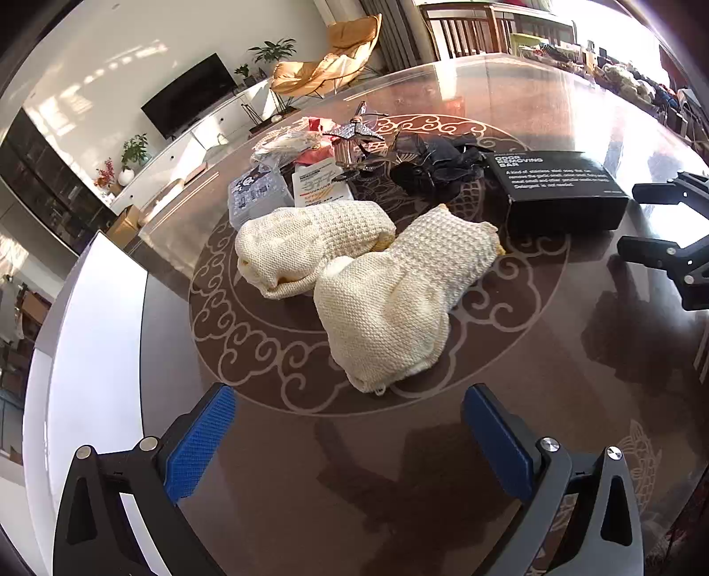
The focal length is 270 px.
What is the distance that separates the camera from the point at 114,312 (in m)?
0.225

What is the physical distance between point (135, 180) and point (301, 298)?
9.759 ft

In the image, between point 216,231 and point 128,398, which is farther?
point 216,231

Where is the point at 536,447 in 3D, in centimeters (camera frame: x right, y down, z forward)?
(6.0, 4.4, 6.3)

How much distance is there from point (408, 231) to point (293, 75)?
2157mm

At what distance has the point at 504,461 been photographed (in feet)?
0.227

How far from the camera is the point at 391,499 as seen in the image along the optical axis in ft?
0.366

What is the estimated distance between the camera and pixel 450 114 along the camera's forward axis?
0.262 metres

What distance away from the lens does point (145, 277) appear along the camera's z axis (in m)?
0.312

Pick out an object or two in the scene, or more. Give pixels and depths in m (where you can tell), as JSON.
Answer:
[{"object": "white card", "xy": [321, 184], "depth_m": 0.225}, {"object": "tall white panel", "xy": [98, 355]}, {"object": "clear plastic case", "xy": [257, 197]}]

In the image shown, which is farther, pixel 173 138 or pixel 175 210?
pixel 173 138

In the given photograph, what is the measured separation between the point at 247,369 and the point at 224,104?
272.8cm

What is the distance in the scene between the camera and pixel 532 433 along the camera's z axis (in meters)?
0.068

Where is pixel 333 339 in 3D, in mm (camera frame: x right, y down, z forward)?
(-7, 15, 130)

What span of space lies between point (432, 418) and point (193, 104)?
3018 millimetres

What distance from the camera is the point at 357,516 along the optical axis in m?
0.111

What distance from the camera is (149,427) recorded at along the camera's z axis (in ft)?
0.602

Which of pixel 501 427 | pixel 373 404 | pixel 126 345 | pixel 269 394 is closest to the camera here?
pixel 501 427
